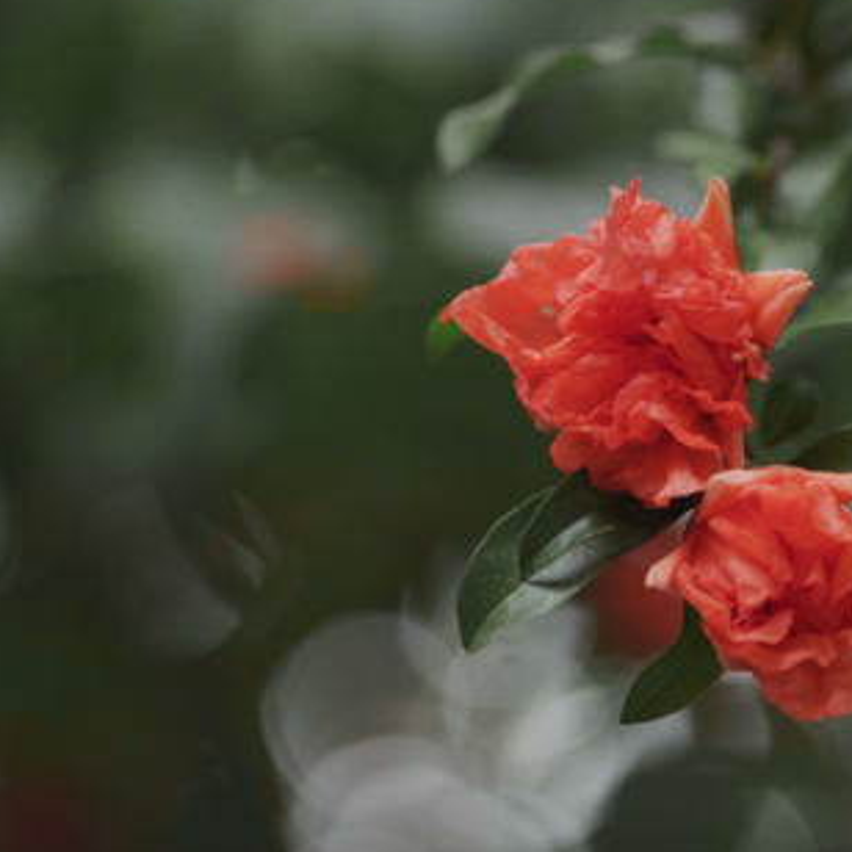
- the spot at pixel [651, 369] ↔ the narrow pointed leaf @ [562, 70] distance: 3.7 inches.
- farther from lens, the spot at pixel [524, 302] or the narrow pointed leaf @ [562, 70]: The narrow pointed leaf @ [562, 70].
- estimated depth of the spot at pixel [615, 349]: 9.2 inches.
